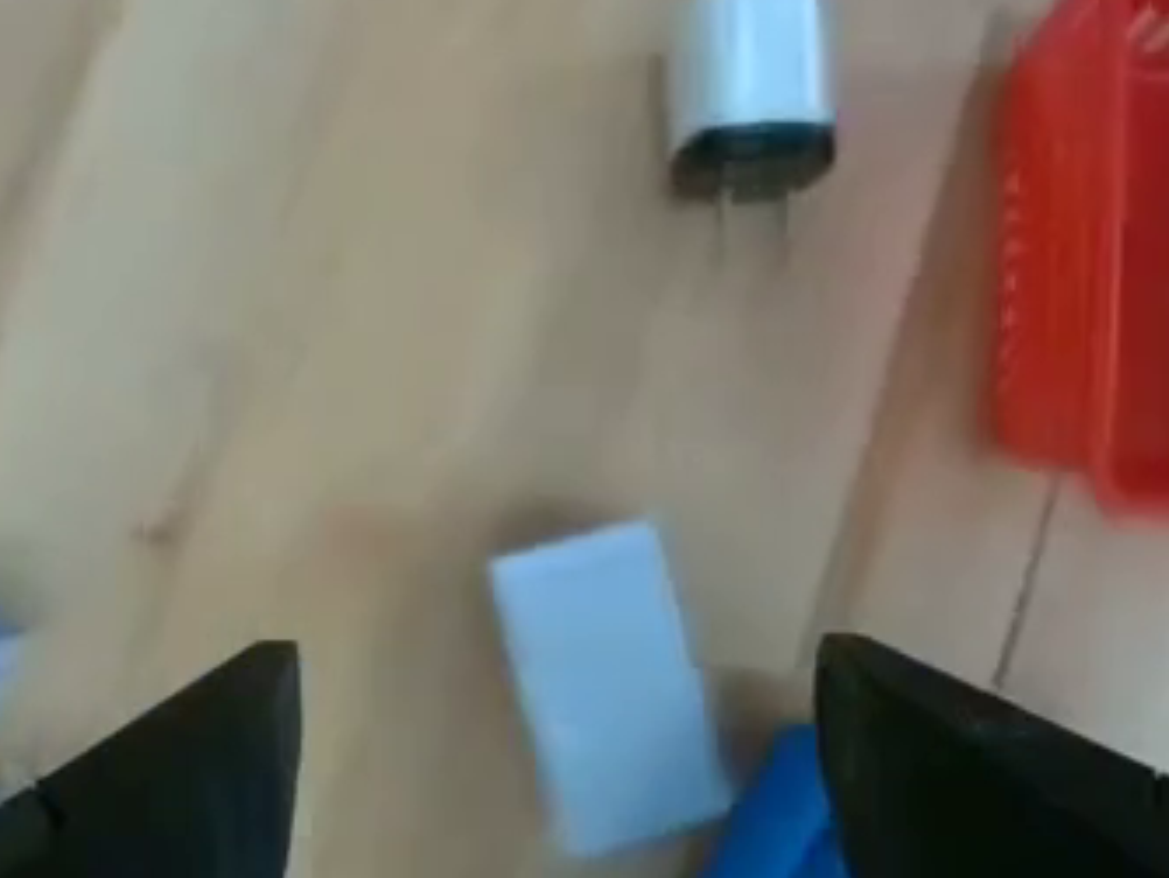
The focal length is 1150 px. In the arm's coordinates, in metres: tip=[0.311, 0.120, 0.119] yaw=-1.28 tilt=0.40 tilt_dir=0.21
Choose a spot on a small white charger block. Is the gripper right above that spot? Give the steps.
Small white charger block: at (607, 676)
Spot straight below the gripper: (506, 620)
Gap right in the image ≈ 0.021 m
Gap up in the image ≈ -0.011 m
Image right, in the arm's axes = (cos(yaw), sin(yaw)) = (cos(-1.28), sin(-1.28)) = (0.287, -0.958)
Image up, in the arm's axes = (-sin(yaw), cos(yaw)) = (0.958, 0.287)
Move = gap right × image right + gap up × image up = 0.021 × (0.287, -0.958) + (-0.011) × (0.958, 0.287) = (-0.005, -0.023) m
New position = tip + move = (0.311, 0.120) + (-0.005, -0.023) = (0.306, 0.097) m
Length of the move = √((-0.005)² + (-0.023)²) = 0.024 m
Lined up (within 0.02 m)? 0.024 ≥ 0.02, so no
